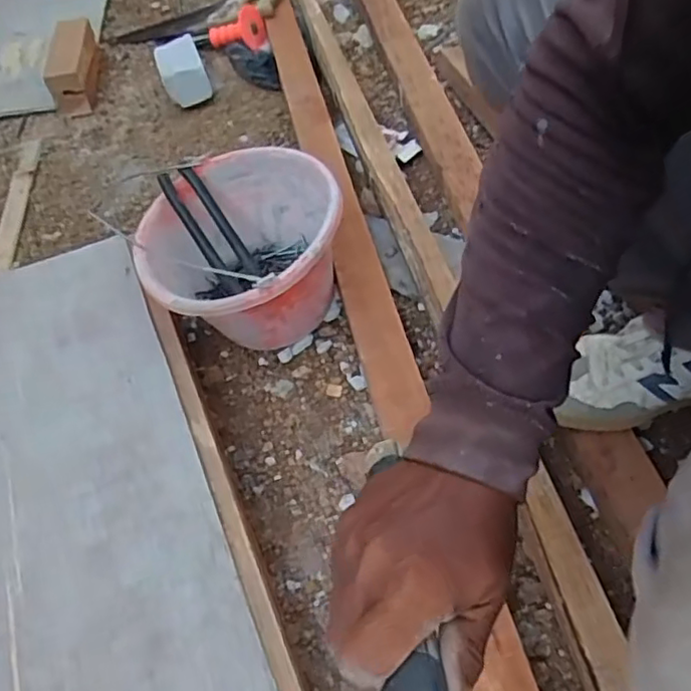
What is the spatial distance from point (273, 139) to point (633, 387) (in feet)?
2.347

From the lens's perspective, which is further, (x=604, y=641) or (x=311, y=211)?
(x=311, y=211)

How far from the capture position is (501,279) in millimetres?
343

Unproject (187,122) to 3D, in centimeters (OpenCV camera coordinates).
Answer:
(-27.3, -38.6, 109.4)

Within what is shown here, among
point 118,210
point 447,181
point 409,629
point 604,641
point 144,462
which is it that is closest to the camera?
point 409,629

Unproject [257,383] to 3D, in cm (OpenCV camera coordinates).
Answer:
(-11.0, 4.7, 79.2)

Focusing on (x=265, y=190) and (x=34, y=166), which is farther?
(x=34, y=166)

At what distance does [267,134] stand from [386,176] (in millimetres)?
297

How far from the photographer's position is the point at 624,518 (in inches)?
23.44

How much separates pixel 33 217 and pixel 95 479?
1.850ft

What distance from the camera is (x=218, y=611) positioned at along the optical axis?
54.3 cm

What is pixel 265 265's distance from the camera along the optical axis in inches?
33.56

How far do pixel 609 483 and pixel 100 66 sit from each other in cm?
117.5

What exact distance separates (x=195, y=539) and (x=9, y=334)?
353 mm

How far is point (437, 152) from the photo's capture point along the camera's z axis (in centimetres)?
90.5

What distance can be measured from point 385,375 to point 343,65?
1.850ft

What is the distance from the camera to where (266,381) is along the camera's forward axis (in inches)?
31.16

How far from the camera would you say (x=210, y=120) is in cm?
109.3

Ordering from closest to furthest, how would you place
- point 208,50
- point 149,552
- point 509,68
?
1. point 509,68
2. point 149,552
3. point 208,50

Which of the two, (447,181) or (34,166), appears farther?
(34,166)

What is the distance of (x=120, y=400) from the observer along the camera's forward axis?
67.7 cm

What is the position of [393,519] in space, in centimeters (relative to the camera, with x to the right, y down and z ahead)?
(2.3, 8.5, 31.1)

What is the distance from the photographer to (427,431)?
34.5 centimetres
